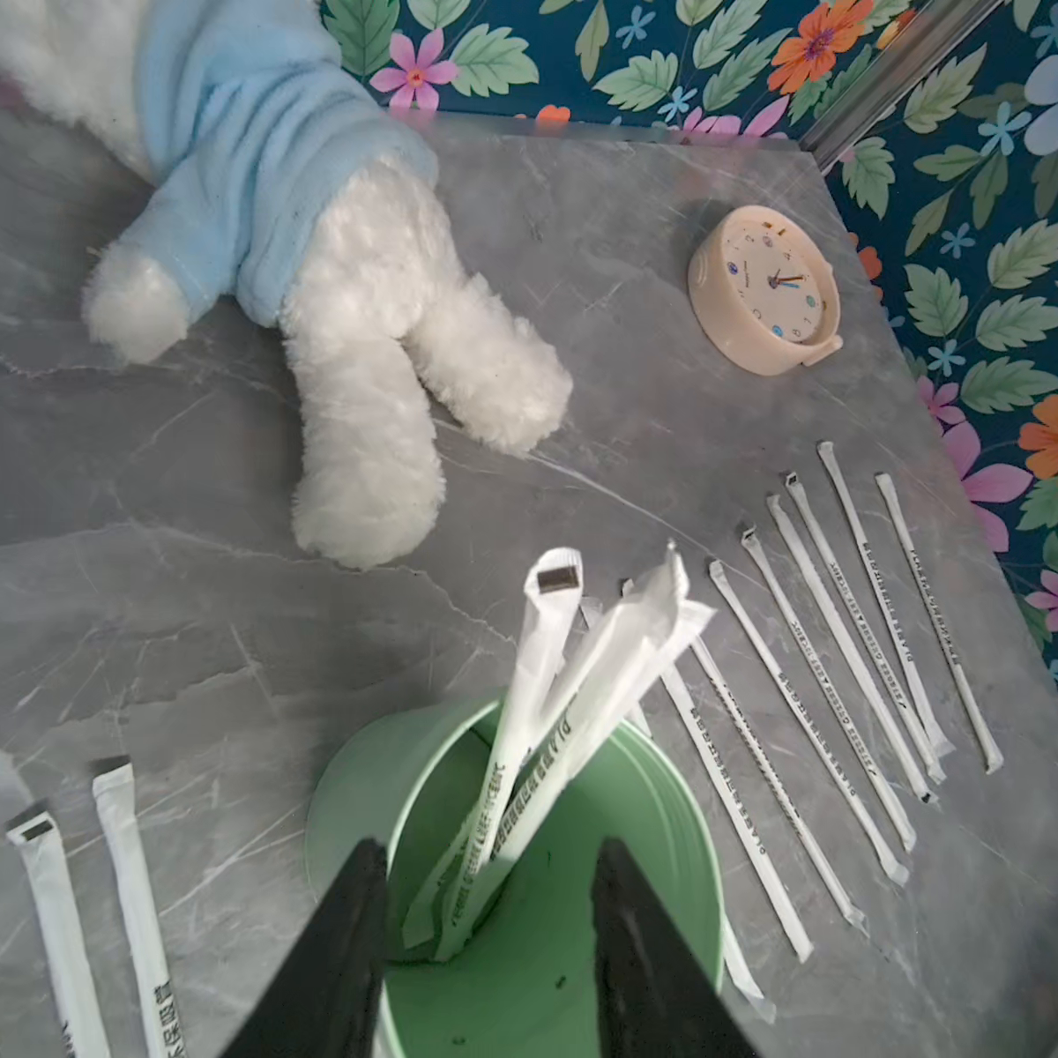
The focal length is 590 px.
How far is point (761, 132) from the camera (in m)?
0.58
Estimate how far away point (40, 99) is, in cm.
26.6
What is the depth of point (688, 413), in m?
0.44
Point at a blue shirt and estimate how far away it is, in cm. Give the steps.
Location: (257, 119)
Endpoints: (122, 242), (339, 54)
Size in pixels = sqrt((339 - 122)^2 + (242 - 54)^2) = 287 px
Actual size ≈ 12.2 cm
Depth = focal length * actual size / size in pixels = 590 * 12.2 / 287 = 25.1 cm
